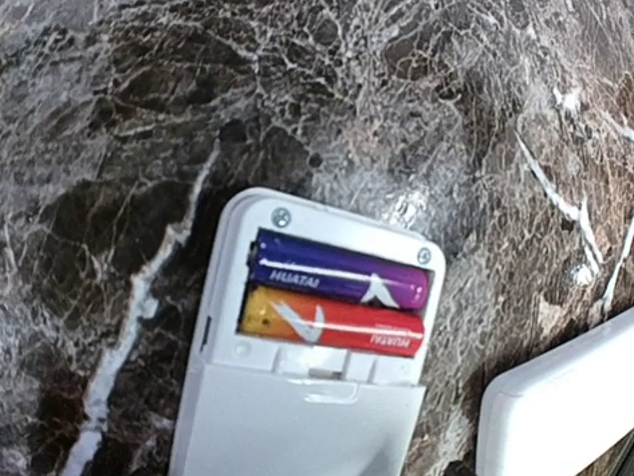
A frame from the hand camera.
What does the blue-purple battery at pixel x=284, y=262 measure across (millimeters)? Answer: 10
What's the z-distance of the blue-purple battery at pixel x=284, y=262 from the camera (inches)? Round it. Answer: 4
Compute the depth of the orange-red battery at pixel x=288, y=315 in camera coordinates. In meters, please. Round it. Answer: 0.09
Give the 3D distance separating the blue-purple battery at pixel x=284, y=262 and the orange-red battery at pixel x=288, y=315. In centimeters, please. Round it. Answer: 1
